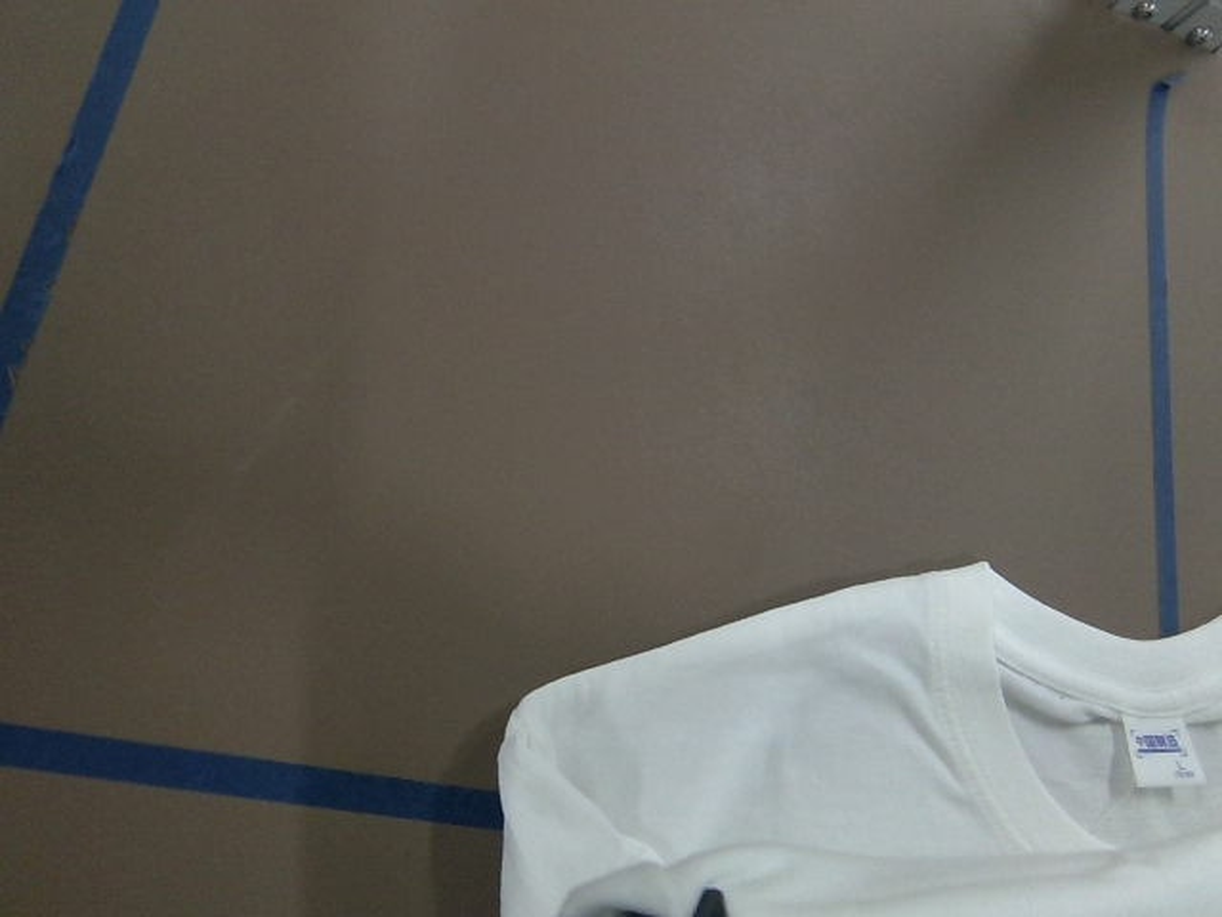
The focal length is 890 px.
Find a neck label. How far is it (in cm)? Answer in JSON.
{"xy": [1165, 759], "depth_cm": 31.4}
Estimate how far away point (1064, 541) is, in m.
0.329
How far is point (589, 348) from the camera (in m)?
0.289
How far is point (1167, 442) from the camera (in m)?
0.357
